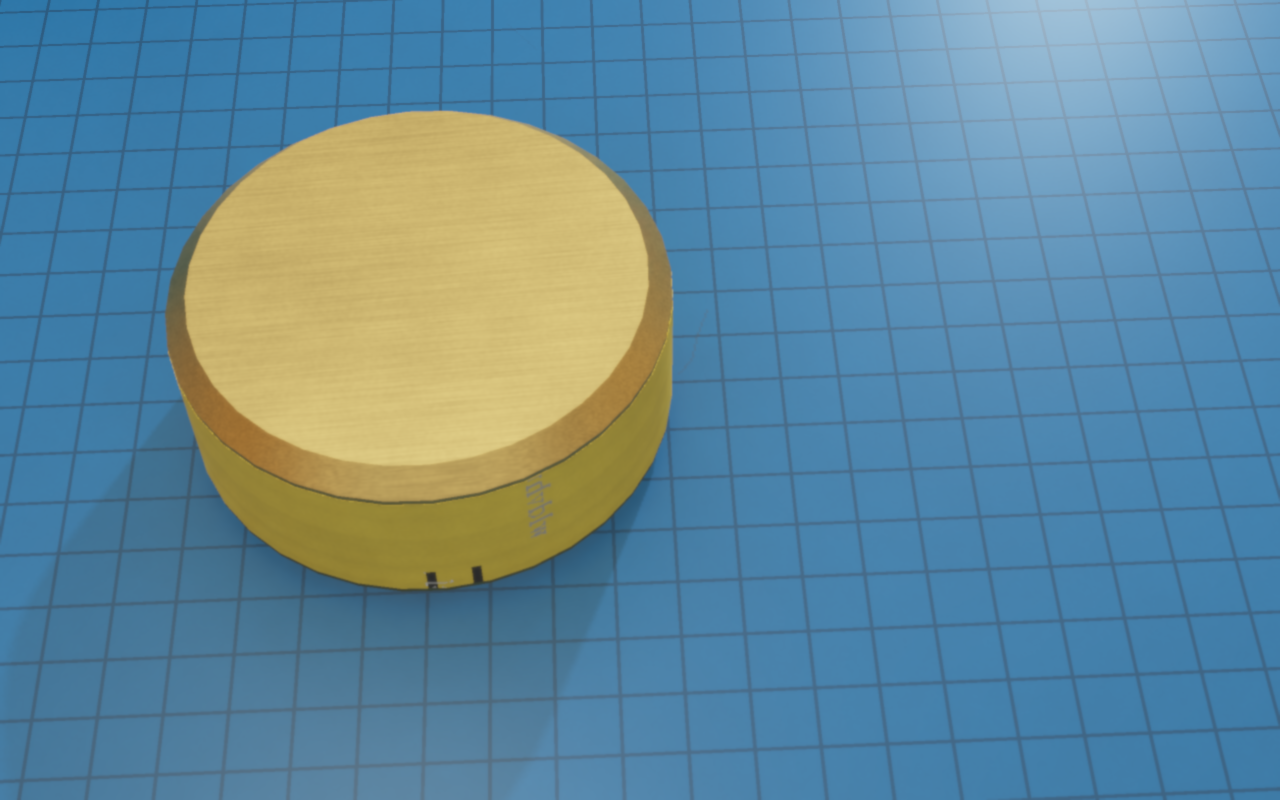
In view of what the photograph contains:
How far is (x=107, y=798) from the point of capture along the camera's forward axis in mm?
302

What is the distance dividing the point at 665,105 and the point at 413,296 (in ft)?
0.32

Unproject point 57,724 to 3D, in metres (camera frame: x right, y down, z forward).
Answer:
(-0.094, 0.052, 0.309)

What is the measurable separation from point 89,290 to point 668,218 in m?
0.11

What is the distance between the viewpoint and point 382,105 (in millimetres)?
393

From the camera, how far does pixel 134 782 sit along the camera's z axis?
0.30 meters

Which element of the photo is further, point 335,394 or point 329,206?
point 329,206

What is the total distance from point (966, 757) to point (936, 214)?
0.12 metres

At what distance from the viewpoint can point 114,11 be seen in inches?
16.14

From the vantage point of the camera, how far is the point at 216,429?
12.02 inches

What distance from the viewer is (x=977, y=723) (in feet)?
1.01

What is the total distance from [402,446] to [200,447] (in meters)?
0.04

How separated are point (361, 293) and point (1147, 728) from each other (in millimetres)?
146

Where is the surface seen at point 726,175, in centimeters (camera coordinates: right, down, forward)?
(1.7, -4.5, 38.0)

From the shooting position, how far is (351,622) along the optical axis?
12.61 inches

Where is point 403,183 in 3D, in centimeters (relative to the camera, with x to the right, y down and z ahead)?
(-4.1, -3.7, 33.2)

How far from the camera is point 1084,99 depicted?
39.2cm

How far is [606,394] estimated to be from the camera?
306 millimetres

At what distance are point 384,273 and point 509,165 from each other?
3.2cm

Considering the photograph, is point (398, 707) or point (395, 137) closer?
point (398, 707)

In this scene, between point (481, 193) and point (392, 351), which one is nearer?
point (392, 351)
